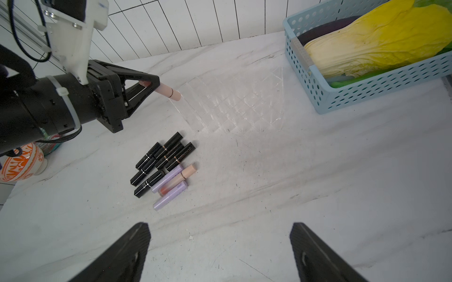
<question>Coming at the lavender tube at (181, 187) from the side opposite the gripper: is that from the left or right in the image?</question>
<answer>Left</answer>
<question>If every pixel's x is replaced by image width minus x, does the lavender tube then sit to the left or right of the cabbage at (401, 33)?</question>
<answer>Right</answer>
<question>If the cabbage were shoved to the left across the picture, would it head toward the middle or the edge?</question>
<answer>The middle</answer>
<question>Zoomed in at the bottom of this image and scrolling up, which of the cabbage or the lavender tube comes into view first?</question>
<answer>The lavender tube</answer>
